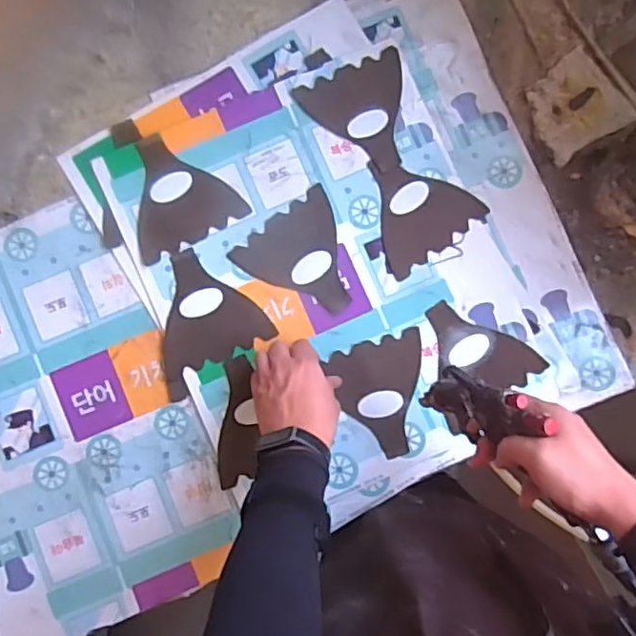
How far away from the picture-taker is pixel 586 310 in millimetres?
678

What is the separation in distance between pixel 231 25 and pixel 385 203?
0.276 meters

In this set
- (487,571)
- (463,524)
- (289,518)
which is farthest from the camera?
(463,524)

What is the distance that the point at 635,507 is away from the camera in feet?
1.404

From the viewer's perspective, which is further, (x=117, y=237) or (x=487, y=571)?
(x=117, y=237)

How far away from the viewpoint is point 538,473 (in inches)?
17.99

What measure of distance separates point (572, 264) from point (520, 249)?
60mm

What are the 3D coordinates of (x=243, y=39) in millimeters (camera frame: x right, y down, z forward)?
(-86, -323, 685)

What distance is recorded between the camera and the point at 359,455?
659 mm

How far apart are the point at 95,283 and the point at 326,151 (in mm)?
301

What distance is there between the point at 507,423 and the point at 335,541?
0.836ft

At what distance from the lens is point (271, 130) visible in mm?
671

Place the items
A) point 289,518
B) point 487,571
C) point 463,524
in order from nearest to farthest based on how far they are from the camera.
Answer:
point 289,518 < point 487,571 < point 463,524

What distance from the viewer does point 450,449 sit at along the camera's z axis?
0.665 m

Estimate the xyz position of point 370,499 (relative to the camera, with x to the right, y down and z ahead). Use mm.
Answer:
(57, 199, 659)

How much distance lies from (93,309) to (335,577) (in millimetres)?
386

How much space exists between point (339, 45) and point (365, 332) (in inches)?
12.93

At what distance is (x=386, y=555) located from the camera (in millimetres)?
533

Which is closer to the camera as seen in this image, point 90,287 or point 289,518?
point 289,518

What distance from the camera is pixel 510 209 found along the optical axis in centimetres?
68.4

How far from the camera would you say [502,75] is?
27.45 inches

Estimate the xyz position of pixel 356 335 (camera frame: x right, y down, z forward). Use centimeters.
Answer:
(4.3, 1.9, 66.9)
